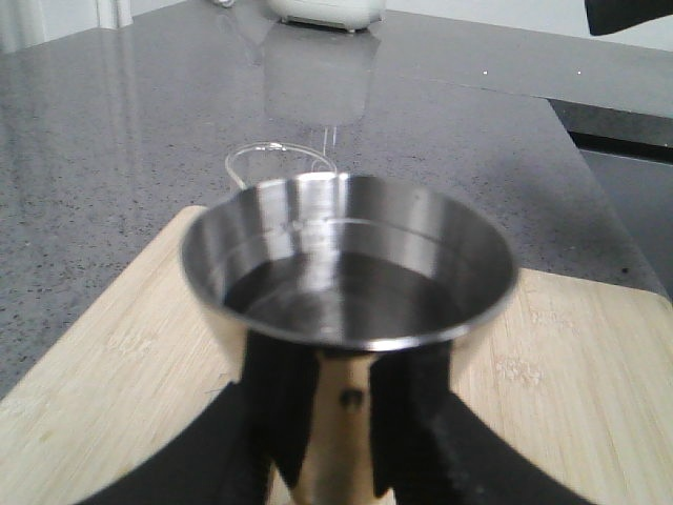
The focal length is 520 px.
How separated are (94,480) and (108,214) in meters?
0.20

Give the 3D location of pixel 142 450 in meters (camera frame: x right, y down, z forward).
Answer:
(-0.064, 0.072, 0.172)

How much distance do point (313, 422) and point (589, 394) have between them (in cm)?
19.2

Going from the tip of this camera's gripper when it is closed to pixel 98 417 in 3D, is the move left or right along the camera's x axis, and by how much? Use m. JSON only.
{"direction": "left", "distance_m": 0.082}

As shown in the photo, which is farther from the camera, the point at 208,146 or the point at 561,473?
the point at 208,146

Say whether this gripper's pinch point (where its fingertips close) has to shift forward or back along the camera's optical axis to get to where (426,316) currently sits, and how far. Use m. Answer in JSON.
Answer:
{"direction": "back", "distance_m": 0.028}

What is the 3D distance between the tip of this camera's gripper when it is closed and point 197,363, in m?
0.11

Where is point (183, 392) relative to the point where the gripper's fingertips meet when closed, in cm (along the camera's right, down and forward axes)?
(-5.7, 2.7, 7.8)

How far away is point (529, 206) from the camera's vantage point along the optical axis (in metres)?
0.41

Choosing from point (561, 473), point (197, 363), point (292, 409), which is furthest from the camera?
point (197, 363)

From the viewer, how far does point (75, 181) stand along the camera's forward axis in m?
0.36

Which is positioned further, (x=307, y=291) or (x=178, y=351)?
(x=178, y=351)

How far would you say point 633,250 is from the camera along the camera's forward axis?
36.8 cm

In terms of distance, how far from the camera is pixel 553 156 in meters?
0.51

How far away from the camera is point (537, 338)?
0.804 feet

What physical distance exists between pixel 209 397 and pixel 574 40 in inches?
48.57

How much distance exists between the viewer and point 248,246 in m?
0.09

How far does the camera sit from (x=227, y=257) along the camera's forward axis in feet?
0.27

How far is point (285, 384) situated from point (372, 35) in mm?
949

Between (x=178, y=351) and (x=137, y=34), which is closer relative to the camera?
(x=178, y=351)

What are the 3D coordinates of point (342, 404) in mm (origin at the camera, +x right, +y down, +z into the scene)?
(1, 21, 62)

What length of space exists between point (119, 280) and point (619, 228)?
0.35 m

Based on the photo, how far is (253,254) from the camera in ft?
0.28

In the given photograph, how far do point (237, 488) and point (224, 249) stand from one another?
3.4 cm

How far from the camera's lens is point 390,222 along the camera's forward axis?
0.298 feet

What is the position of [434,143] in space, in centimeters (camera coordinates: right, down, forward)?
(9.5, -8.5, 50.4)

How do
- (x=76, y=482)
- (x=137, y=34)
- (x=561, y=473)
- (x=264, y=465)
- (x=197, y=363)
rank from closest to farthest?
(x=264, y=465), (x=76, y=482), (x=561, y=473), (x=197, y=363), (x=137, y=34)
